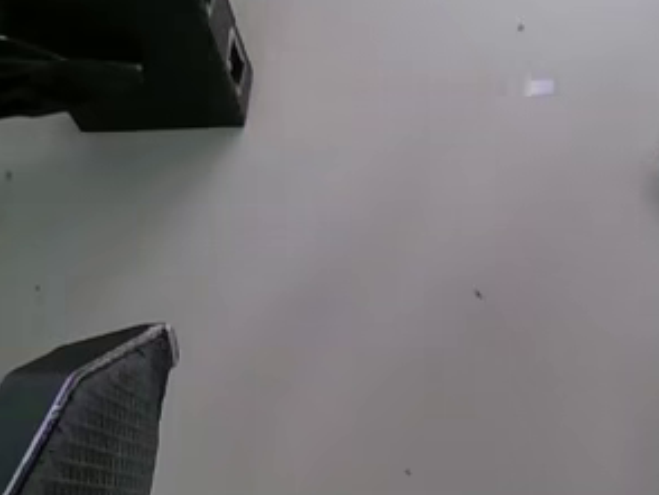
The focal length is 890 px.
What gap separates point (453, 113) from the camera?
0.228 m

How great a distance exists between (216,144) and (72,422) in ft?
0.542

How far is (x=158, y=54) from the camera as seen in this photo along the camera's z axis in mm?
214

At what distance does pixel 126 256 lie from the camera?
0.219 meters

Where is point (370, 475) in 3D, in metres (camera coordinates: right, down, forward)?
(0.009, 0.047, 0.179)

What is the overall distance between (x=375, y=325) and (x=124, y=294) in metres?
0.062

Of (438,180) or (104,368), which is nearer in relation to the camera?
(104,368)

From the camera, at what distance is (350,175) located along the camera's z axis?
0.731ft

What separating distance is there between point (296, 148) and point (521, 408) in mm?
90

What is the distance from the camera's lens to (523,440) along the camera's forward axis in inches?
7.03

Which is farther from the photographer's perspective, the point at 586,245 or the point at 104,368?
the point at 586,245

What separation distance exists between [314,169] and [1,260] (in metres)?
0.082

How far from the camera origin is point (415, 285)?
203 mm

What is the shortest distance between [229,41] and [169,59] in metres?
0.016

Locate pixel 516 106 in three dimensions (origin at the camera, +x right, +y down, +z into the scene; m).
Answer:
(0.047, -0.035, 0.226)

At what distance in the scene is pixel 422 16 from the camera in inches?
9.75

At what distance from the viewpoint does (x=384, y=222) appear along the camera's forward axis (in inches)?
8.42

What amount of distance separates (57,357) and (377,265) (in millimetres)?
126

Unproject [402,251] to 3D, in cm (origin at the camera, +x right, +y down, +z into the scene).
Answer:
(1.7, 0.1, 20.9)

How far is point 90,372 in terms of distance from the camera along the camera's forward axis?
0.266ft
